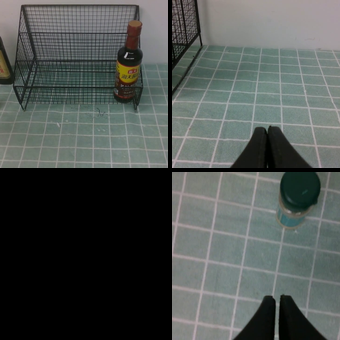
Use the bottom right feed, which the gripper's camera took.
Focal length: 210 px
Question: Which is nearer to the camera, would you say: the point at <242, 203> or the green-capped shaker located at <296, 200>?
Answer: the green-capped shaker located at <296, 200>

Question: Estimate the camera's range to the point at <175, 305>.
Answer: 0.293 m

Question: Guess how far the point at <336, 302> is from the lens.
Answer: 0.276 m

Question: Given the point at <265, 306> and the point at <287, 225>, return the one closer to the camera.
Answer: the point at <265, 306>

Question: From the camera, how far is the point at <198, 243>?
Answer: 0.296 m

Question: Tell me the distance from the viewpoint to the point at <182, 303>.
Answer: 0.292 m

